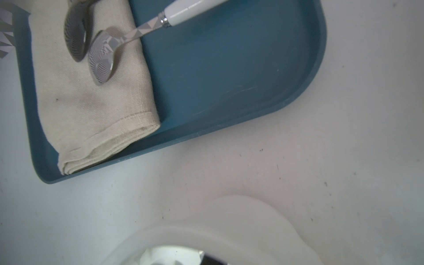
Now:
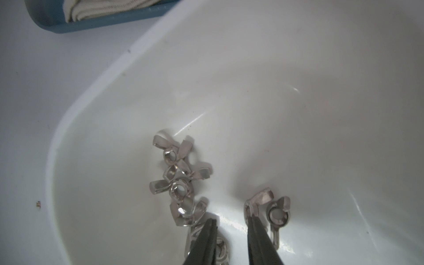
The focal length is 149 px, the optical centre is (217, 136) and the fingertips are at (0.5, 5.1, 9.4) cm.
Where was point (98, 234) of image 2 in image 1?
out of view
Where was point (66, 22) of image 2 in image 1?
[63, 174]
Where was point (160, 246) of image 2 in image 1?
out of view
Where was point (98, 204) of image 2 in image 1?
out of view
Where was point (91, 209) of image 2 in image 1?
out of view
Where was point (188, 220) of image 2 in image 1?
out of view
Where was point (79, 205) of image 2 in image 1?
out of view
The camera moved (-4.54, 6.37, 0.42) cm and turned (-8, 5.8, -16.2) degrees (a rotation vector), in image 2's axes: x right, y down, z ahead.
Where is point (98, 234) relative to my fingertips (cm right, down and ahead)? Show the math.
Match in image 1: out of view, so can't triangulate
Depth by eye ≈ 8.5 cm
Right of the camera ≈ -6.8 cm
Down from the camera ≈ 5.2 cm
From the fingertips = (right, down, depth) − fingertips = (-6.8, 5.2, 8.5) − (0.5, 5.1, 9.4) = (-7.3, 0.1, -0.9) cm
Would closing now pinch that exact spot? no
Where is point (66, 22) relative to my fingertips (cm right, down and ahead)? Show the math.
Match in image 1: (63, 174)
Lens distortion: small, but non-square pixels can throw off triangulation
Depth by eye ≈ 13.5 cm
Right of the camera ≈ -13.7 cm
Down from the camera ≈ -9.7 cm
From the fingertips = (right, down, depth) − fingertips = (-13.7, -9.7, 13.5) − (0.5, 5.1, 9.4) = (-14.2, -14.8, 4.1) cm
Would closing now pinch that exact spot? no
